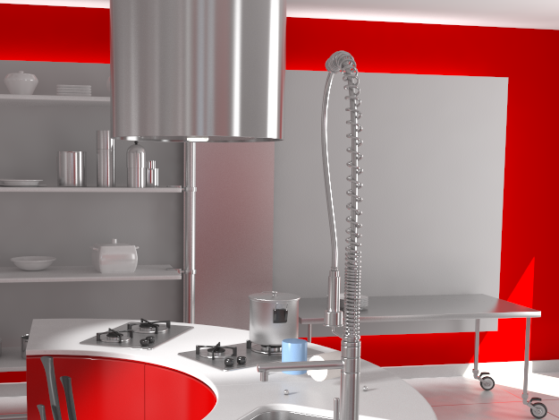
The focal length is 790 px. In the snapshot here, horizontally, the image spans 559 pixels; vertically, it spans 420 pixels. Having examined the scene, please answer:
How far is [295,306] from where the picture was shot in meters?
2.84

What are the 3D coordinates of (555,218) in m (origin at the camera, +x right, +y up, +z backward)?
(2.11, -0.07, -6.23)

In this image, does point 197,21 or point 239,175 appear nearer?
point 197,21

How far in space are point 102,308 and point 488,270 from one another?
108 inches

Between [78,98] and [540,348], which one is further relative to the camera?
[540,348]

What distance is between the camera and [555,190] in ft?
20.4

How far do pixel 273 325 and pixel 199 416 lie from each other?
434 millimetres

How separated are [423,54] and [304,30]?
907 mm

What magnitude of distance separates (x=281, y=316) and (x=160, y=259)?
97.9 inches

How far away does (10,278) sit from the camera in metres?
4.35

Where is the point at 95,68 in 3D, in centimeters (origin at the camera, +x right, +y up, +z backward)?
(-116, 89, -498)

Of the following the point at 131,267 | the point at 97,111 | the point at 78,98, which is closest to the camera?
the point at 78,98

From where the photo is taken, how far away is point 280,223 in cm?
535

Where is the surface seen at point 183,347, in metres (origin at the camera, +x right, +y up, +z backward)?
(-0.36, -0.51, -2.92)

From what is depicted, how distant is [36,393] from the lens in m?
2.83

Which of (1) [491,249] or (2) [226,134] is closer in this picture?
(2) [226,134]

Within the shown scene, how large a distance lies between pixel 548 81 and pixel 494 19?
0.77 meters

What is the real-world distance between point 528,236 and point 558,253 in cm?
30

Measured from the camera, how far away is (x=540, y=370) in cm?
624

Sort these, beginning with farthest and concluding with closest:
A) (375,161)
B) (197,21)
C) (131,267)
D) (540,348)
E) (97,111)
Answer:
1. (540,348)
2. (375,161)
3. (97,111)
4. (131,267)
5. (197,21)

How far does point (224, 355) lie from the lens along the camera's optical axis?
2.74 metres

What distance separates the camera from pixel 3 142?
4.86m

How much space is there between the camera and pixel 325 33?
18.6ft
